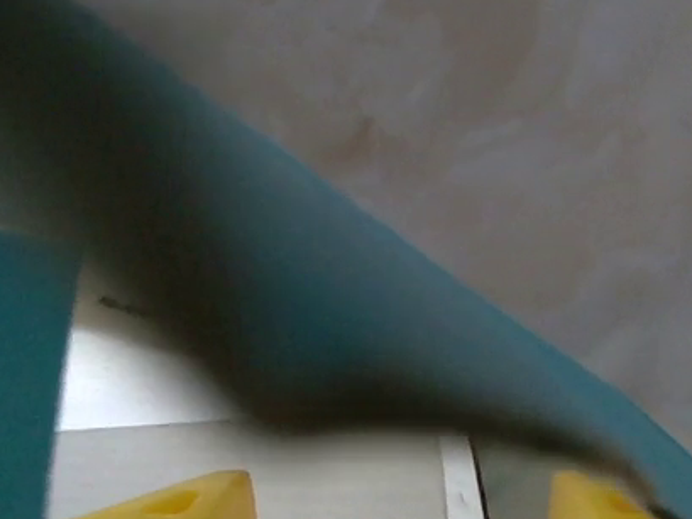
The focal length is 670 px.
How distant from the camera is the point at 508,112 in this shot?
138 mm

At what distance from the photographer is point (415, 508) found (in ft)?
0.44

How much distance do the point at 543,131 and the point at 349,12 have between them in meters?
0.06

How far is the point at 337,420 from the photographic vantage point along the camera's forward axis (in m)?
0.15

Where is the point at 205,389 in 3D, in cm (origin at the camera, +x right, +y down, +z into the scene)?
(-3.4, 3.2, 16.6)

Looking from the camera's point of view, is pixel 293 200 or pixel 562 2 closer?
pixel 562 2

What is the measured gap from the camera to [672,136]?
120 mm

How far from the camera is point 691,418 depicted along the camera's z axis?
0.367ft

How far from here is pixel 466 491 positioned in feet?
0.42

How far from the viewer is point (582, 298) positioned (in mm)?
124

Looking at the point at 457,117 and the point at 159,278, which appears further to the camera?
the point at 159,278

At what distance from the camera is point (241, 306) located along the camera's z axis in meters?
0.16

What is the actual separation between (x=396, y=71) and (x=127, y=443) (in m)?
0.12

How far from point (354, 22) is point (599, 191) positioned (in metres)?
0.07

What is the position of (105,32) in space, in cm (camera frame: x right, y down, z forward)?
(-7.3, -7.0, 20.9)

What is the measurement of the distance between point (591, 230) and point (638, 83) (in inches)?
1.19

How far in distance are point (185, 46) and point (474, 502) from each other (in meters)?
0.14

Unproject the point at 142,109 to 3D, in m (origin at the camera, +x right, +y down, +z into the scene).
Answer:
(-0.057, -0.042, 0.191)

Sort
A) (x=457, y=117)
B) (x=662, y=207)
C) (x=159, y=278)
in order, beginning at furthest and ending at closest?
(x=159, y=278) → (x=457, y=117) → (x=662, y=207)

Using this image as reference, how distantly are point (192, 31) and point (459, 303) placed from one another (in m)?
0.11

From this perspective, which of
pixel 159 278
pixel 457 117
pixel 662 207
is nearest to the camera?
pixel 662 207

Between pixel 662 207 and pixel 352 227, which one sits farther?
pixel 352 227

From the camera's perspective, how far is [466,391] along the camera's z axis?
0.433 ft
